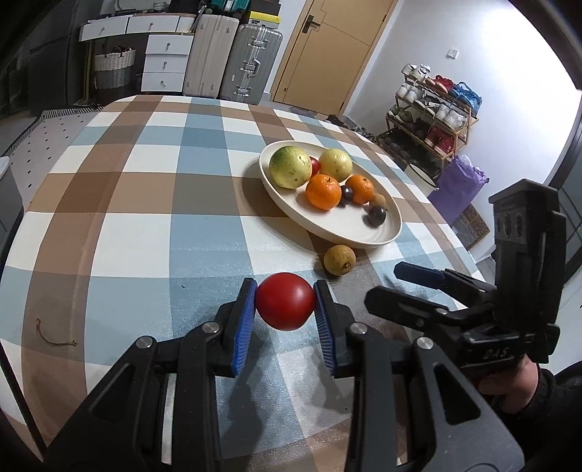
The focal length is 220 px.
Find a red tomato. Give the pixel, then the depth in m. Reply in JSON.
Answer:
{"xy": [284, 306], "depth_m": 0.106}

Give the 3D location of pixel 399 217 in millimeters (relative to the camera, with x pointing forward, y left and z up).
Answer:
(268, -153, 13)

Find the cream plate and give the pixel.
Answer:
[349,232]

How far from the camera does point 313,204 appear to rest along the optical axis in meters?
0.257

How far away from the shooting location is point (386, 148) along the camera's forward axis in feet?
5.300

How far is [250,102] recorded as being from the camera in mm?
1614

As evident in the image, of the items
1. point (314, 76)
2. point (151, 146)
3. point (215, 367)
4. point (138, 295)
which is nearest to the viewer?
point (215, 367)

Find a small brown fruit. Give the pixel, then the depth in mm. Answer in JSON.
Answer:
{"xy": [339, 260], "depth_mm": 183}

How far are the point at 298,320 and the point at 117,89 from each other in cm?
198.6

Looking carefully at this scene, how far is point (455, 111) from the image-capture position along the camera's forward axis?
103.2 centimetres

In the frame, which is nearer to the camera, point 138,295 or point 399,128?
point 138,295

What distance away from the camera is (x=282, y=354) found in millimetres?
135

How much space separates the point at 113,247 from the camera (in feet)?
0.455

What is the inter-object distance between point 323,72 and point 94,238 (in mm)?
2591

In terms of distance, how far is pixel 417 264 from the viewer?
0.855ft

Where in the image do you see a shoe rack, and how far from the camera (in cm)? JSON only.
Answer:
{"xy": [433, 120], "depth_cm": 128.1}

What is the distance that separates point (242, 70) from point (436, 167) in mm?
1643

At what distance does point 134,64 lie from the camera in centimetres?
109.8

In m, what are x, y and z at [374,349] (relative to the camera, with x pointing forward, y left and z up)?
(0.066, -0.032, -0.043)

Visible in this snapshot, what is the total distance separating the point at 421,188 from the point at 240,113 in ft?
3.986

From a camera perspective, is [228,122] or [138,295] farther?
[228,122]
